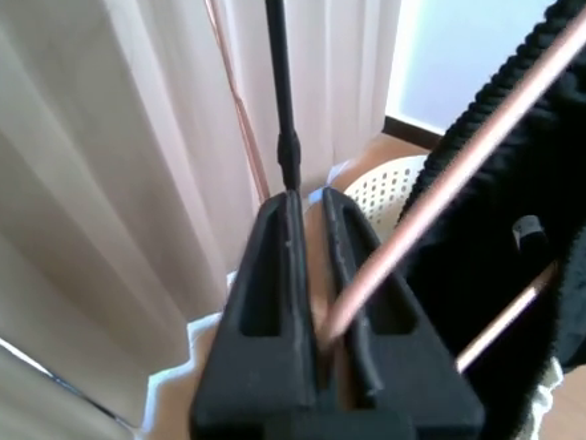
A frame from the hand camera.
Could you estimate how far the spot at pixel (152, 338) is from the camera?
97.1 cm
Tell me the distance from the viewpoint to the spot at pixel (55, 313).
72.1 cm
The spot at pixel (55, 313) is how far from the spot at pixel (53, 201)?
21.0 cm
